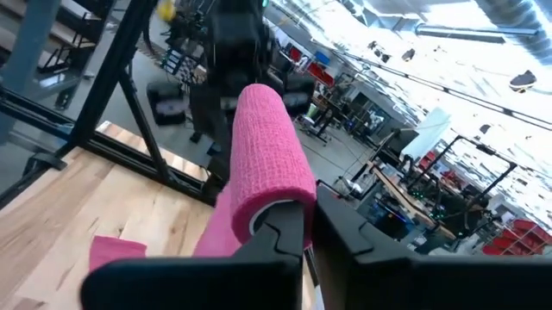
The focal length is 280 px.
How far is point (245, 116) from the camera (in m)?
0.14
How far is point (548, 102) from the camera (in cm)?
329.1
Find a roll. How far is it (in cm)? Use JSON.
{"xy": [271, 173], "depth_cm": 9.5}
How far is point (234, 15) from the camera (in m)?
0.29
